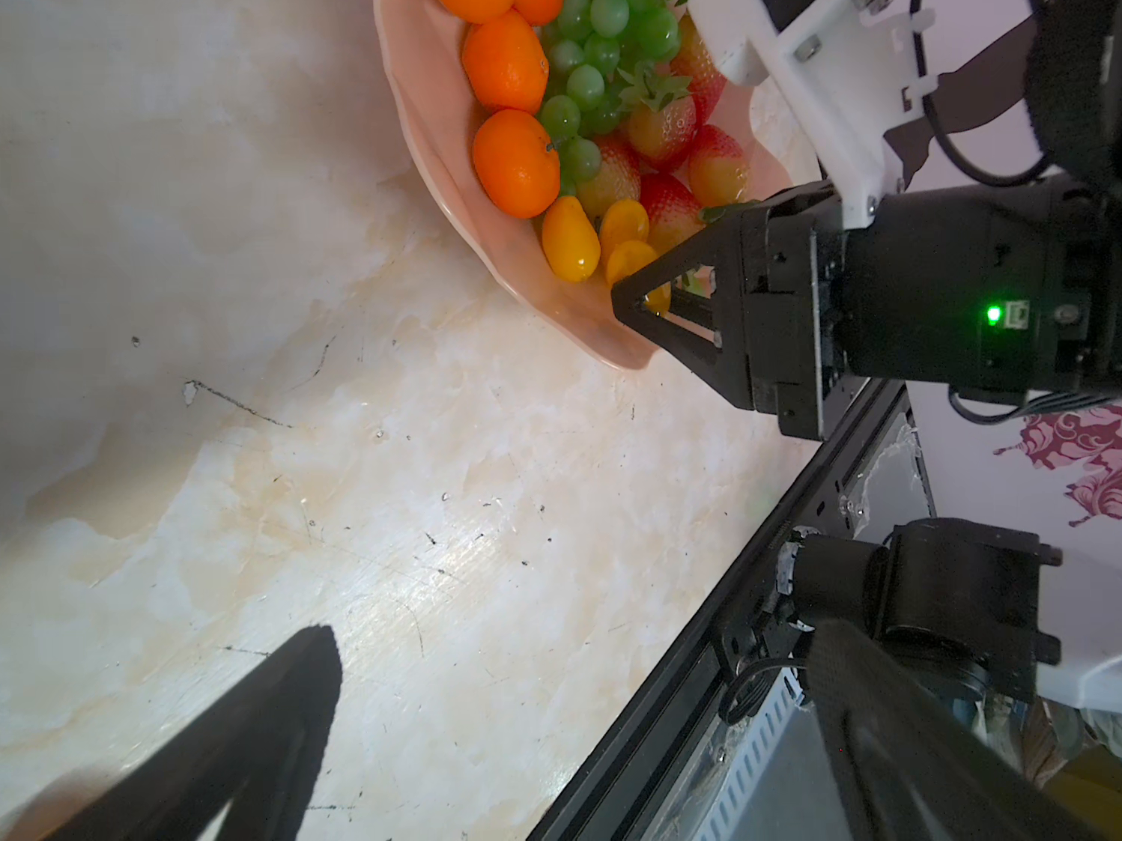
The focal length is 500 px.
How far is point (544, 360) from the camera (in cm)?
26.3
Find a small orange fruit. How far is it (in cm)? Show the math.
Position in the image: (505, 62)
Endpoints: (471, 85), (543, 51)
Size in pixels = √((543 - 471)² + (85 - 51)²) = 80 px
Real size ≈ 3.4 cm
Depth = focal length × real size / size in pixels = 500 × 3.4 / 80 = 21.2 cm
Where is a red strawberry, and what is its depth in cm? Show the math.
Position in the image: (714, 162)
Endpoints: (718, 129), (718, 206)
Size in pixels = 206 - 129 = 77 px
Real size ≈ 4.0 cm
Depth = focal length × real size / size in pixels = 500 × 4.0 / 77 = 26.0 cm
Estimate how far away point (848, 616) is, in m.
0.337
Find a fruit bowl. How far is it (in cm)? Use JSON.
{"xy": [420, 34], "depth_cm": 19.2}
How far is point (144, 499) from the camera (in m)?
0.158
